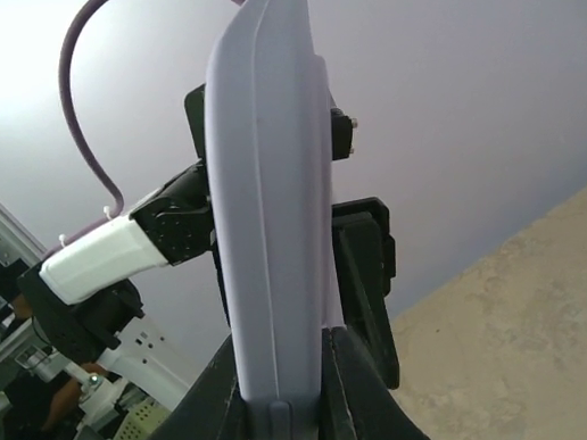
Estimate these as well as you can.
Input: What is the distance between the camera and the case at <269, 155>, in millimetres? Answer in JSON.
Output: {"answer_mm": 49}
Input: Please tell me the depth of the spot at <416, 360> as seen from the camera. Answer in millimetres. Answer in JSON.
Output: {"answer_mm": 674}
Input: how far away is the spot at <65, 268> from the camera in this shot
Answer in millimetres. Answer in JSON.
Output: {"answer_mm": 447}
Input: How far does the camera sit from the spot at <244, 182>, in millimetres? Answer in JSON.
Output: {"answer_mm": 50}
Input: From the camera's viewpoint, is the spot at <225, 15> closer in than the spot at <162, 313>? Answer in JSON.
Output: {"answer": true}
